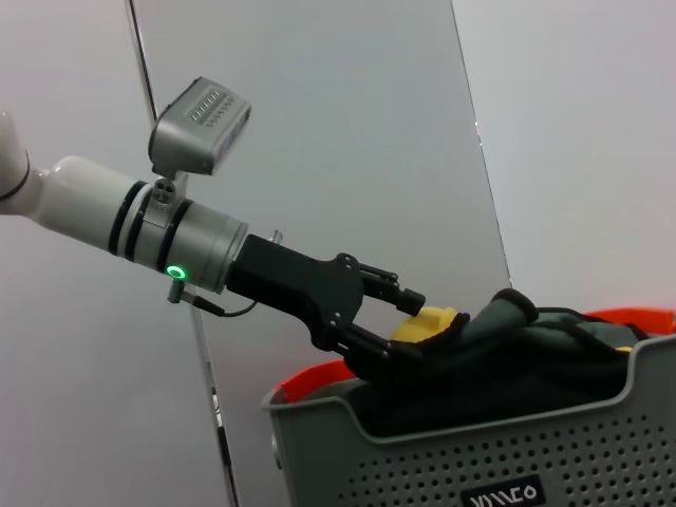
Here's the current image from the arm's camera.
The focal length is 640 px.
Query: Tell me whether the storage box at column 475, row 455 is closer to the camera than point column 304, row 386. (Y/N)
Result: Y
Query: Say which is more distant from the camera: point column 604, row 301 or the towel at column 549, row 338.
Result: point column 604, row 301
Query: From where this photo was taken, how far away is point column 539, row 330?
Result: 495 mm
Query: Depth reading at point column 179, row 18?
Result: 756 mm
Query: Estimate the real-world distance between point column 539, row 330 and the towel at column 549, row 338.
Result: 10 mm
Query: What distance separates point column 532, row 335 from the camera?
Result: 489 mm
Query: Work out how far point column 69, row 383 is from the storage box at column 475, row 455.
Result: 455 mm
